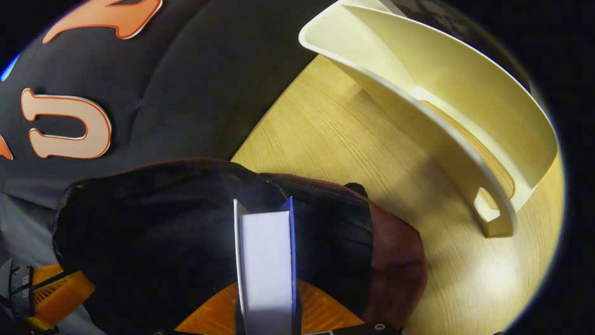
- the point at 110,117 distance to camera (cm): 30.0
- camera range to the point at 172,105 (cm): 38.1
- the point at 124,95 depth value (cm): 28.5
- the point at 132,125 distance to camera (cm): 34.9
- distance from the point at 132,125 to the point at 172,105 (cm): 11.3
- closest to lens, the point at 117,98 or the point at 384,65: point at 384,65
